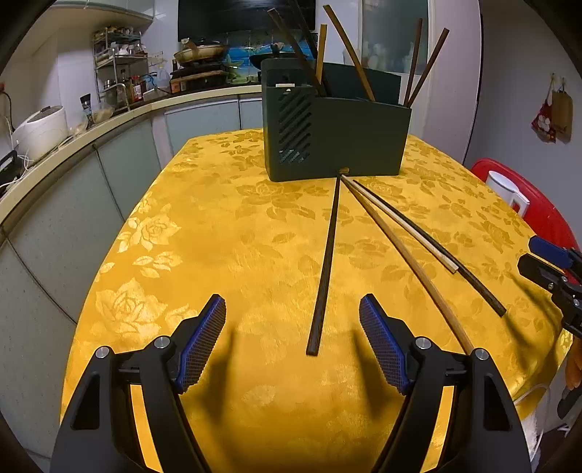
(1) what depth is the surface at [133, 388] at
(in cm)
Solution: I'd say 9.7 cm.
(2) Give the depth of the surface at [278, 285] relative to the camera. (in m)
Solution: It's 0.168 m away.
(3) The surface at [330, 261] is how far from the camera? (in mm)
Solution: Close to 186 mm.
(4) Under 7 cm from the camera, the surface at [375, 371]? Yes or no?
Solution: no
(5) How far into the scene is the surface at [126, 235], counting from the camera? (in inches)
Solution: It's roughly 8.4 in from the lens.
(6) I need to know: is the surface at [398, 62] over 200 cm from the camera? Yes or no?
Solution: no
